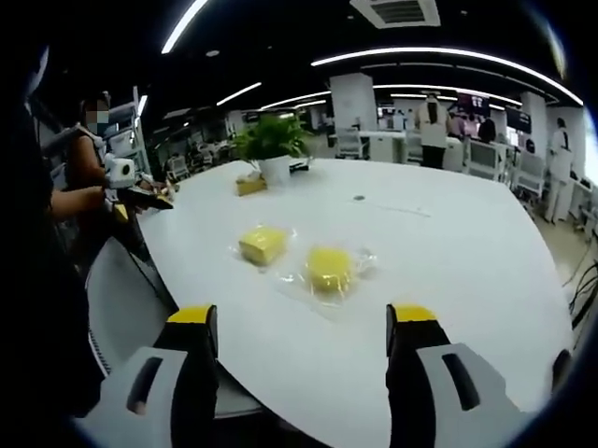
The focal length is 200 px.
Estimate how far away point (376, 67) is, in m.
3.944
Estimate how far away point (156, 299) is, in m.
0.320
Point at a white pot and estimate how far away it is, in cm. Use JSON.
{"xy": [275, 170], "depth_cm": 86.9}
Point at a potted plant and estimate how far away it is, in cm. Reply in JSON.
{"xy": [268, 144], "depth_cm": 80.0}
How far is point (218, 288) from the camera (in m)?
0.349
